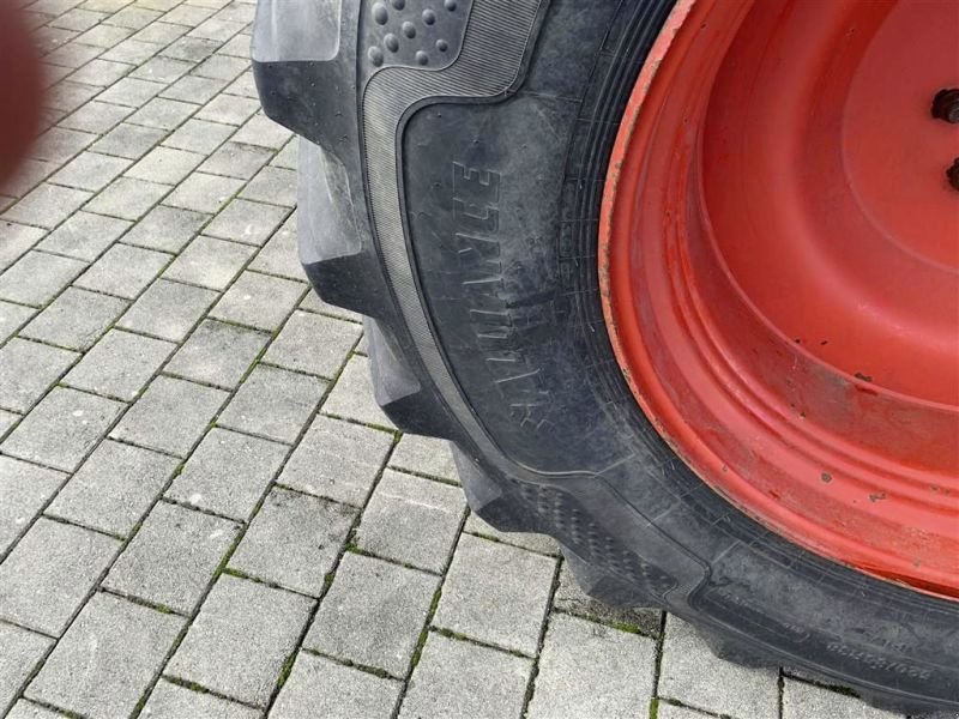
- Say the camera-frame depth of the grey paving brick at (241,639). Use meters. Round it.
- It's 1.7 meters away.
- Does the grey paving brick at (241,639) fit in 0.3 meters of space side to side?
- Yes.
